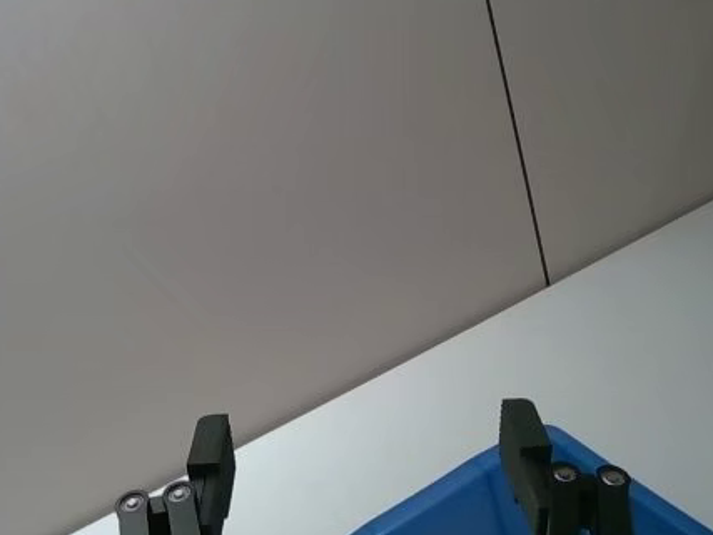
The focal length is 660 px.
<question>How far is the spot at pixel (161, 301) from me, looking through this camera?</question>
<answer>54 cm</answer>
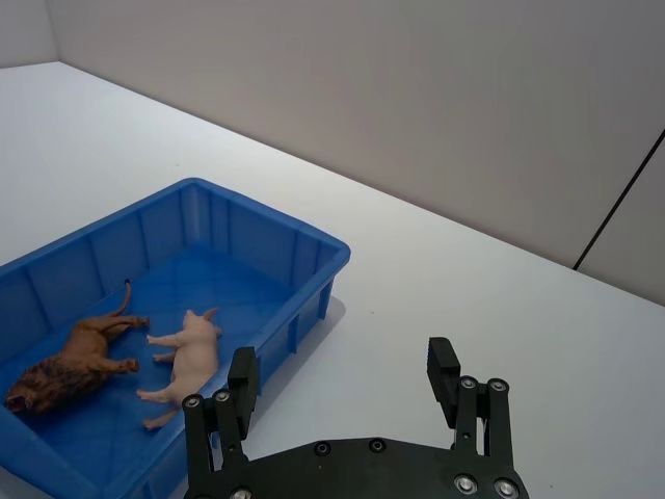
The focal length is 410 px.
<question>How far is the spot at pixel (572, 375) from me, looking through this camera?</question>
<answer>36 cm</answer>
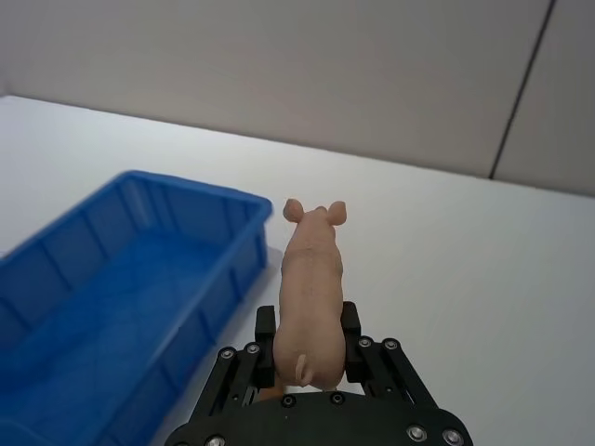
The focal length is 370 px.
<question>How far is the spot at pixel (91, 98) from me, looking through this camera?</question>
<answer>71 cm</answer>
